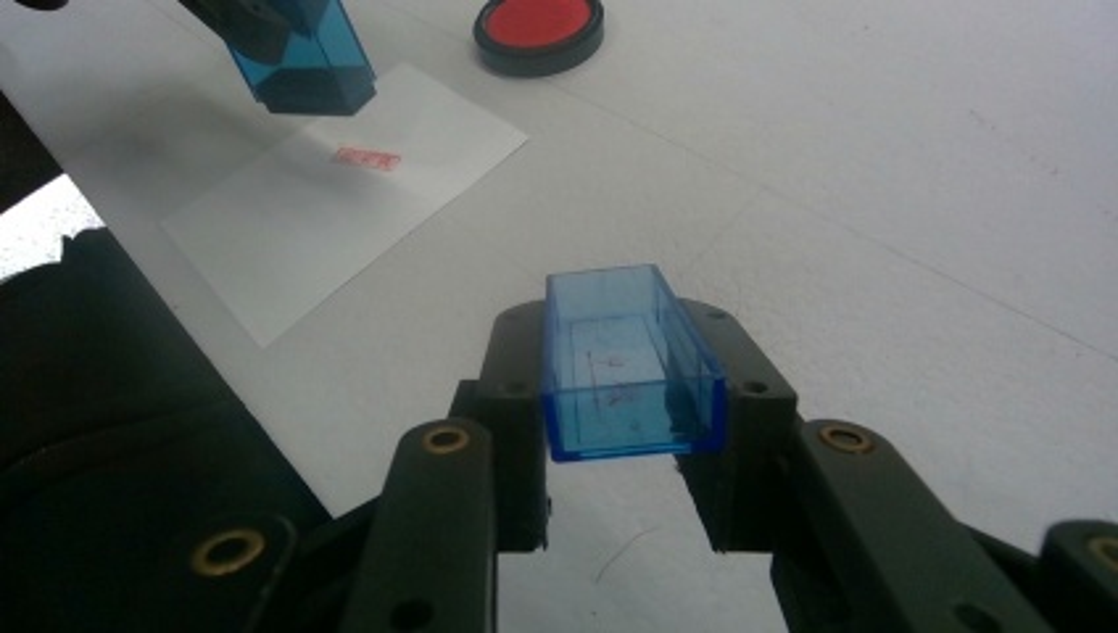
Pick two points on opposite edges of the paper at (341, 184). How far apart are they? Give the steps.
True size: about 14.5 cm
Edges: (212, 285), (455, 95)
Size in the image = sqrt((455 - 212)^2 + (285 - 95)^2) = 308 px
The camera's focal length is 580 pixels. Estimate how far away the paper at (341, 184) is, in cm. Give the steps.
Depth = focal length * true size / size in the image = 580 * 14.5 / 308 = 27.3 cm
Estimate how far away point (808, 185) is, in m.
0.229
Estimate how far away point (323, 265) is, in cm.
24.2
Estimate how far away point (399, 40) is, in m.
0.327
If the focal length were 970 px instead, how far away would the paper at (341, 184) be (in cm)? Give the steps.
Depth = focal length * true size / size in the image = 970 * 14.5 / 308 = 45.7 cm
